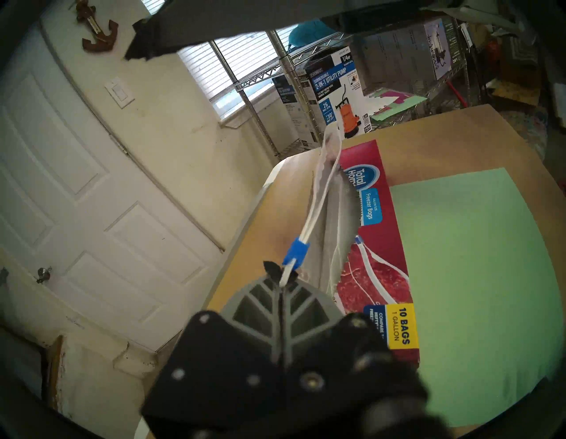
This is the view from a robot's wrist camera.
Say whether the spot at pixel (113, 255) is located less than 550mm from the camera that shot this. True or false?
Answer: False
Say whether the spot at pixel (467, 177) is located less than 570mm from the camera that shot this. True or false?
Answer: True
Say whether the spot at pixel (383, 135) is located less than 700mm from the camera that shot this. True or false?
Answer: True
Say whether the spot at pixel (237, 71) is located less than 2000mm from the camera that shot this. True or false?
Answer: True
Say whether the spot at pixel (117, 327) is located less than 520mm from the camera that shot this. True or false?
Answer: False
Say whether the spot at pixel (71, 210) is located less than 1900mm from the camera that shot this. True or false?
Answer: True
